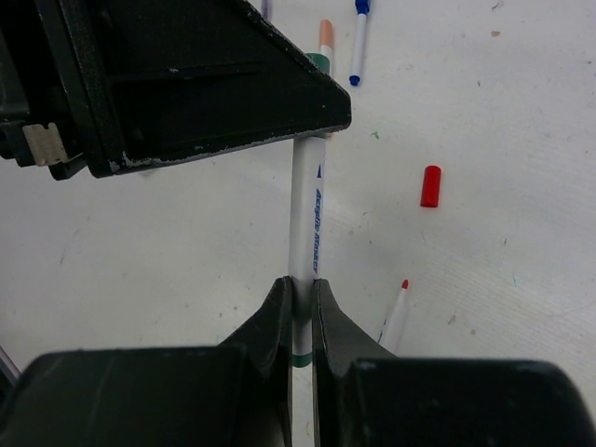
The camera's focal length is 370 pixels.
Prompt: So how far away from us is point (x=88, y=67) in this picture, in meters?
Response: 0.083 m

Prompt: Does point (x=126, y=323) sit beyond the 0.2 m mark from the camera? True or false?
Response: true

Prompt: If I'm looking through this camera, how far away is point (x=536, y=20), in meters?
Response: 0.287 m

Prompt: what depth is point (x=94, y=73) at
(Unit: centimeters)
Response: 8.4 cm

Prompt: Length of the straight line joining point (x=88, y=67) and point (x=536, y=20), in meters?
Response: 0.335 m

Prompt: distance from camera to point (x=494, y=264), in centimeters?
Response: 25.1 cm

